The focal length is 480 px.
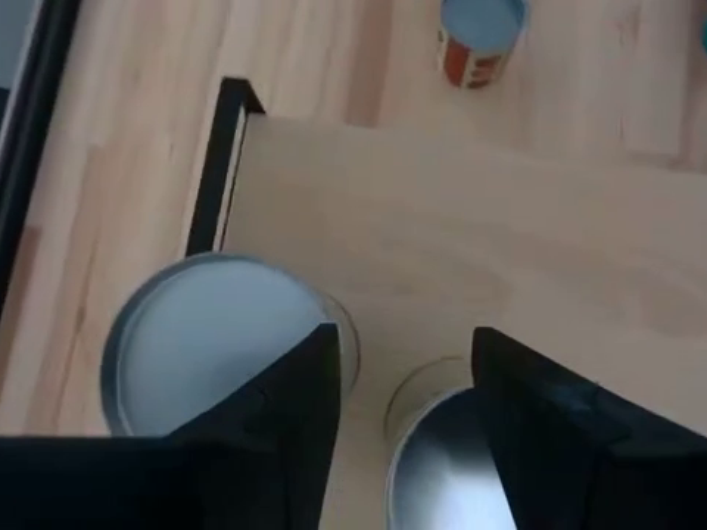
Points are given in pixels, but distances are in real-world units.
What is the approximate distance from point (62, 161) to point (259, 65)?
18.4cm

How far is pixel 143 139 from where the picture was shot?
40.5 cm

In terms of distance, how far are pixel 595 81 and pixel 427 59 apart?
0.14 m

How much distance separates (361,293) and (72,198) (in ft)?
0.99

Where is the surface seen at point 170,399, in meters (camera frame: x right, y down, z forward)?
(-0.051, 0.038, 0.135)

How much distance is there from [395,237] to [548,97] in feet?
0.80

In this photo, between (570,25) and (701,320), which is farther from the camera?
(570,25)

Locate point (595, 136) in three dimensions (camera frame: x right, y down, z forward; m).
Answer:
(0.197, -0.105, 0.378)

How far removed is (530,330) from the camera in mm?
221

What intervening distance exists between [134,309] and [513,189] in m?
0.18

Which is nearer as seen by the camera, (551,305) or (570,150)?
(551,305)

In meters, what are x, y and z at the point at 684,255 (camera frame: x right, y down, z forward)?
(0.159, -0.005, 0.221)

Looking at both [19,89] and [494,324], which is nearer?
[494,324]

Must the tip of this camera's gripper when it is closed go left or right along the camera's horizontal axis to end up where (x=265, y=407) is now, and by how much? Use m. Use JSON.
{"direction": "left", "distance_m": 0.027}

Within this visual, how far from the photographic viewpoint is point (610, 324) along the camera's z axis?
0.22 meters

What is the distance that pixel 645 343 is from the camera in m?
0.22

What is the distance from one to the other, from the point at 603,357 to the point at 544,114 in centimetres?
23.9

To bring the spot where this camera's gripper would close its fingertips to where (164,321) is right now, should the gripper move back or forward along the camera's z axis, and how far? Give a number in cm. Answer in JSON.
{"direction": "forward", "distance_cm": 2.9}

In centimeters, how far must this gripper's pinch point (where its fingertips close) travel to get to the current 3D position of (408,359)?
11.8

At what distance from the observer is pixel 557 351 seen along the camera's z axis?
219 mm

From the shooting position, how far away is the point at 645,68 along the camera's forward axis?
0.38m

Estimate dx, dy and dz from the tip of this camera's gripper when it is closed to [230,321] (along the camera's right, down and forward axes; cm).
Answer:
(-4.9, -0.4, 2.7)

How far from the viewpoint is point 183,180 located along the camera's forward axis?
1.307 ft

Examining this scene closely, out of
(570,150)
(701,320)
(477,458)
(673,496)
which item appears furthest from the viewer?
(570,150)

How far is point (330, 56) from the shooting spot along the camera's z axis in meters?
0.40

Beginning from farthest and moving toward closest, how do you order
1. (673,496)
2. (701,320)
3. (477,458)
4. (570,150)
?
1. (570,150)
2. (701,320)
3. (477,458)
4. (673,496)

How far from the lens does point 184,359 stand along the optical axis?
13.6cm
